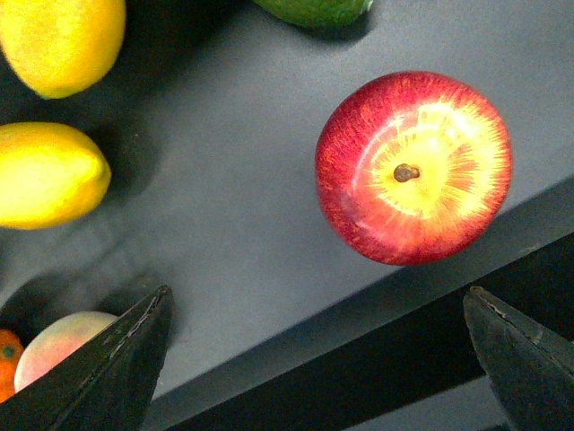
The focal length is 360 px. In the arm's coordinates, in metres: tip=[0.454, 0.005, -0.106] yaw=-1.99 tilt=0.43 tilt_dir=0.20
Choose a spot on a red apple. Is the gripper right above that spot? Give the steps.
Red apple: at (413, 165)
Spot straight below the gripper: (352, 221)
Gap right in the picture ≈ 0.026 m
Gap up in the picture ≈ 0.038 m
Picture right, in the arm's axes = (cos(yaw), sin(yaw)) = (cos(-1.99), sin(-1.99)) = (-0.407, -0.913)
Picture up, in the arm's axes = (-sin(yaw), cos(yaw)) = (0.913, -0.407)
Move = gap right × picture right + gap up × picture up = 0.026 × (-0.407, -0.913) + 0.038 × (0.913, -0.407) = (0.024, -0.039) m
New position = tip + move = (0.454, 0.005) + (0.024, -0.039) = (0.478, -0.034) m
Distance to move = √(0.024² + (-0.039)²) = 0.046 m
Lined up (within 0.02 m)? 0.046 ≥ 0.02, so no
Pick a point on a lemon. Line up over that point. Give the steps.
Lemon: at (47, 175)
Spot straight below the gripper: (352, 221)
Gap right in the picture ≈ -0.163 m
Gap up in the picture ≈ 0.027 m
Picture right, in the arm's axes = (cos(yaw), sin(yaw)) = (cos(-1.99), sin(-1.99)) = (-0.407, -0.913)
Picture up, in the arm's axes = (-sin(yaw), cos(yaw)) = (0.913, -0.407)
Move = gap right × picture right + gap up × picture up = -0.163 × (-0.407, -0.913) + 0.027 × (0.913, -0.407) = (0.091, 0.138) m
New position = tip + move = (0.454, 0.005) + (0.091, 0.138) = (0.545, 0.143) m
Distance to move = √(0.091² + 0.138²) = 0.165 m
Lined up before moving (within 0.02 m)? 0.165 ≥ 0.02, so no
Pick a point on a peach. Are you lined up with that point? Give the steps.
Peach: at (54, 345)
Spot straight below the gripper: (352, 221)
Gap right in the picture ≈ -0.185 m
Gap up in the picture ≈ -0.084 m
Picture right, in the arm's axes = (cos(yaw), sin(yaw)) = (cos(-1.99), sin(-1.99)) = (-0.407, -0.913)
Picture up, in the arm's axes = (-sin(yaw), cos(yaw)) = (0.913, -0.407)
Move = gap right × picture right + gap up × picture up = -0.185 × (-0.407, -0.913) + (-0.084) × (0.913, -0.407) = (-0.001, 0.203) m
New position = tip + move = (0.454, 0.005) + (-0.001, 0.203) = (0.453, 0.208) m
Distance to move = √((-0.001)² + 0.203²) = 0.203 m
Lined up (within 0.02 m)? 0.203 ≥ 0.02, so no
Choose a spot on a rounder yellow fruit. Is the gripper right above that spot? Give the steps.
Rounder yellow fruit: at (58, 40)
Spot straight below the gripper: (352, 221)
Gap right in the picture ≈ -0.141 m
Gap up in the picture ≈ 0.094 m
Picture right, in the arm's axes = (cos(yaw), sin(yaw)) = (cos(-1.99), sin(-1.99)) = (-0.407, -0.913)
Picture up, in the arm's axes = (-sin(yaw), cos(yaw)) = (0.913, -0.407)
Move = gap right × picture right + gap up × picture up = -0.141 × (-0.407, -0.913) + 0.094 × (0.913, -0.407) = (0.143, 0.090) m
New position = tip + move = (0.454, 0.005) + (0.143, 0.090) = (0.597, 0.095) m
Distance to move = √(0.143² + 0.090²) = 0.169 m
Lined up (within 0.02 m)? 0.169 ≥ 0.02, so no
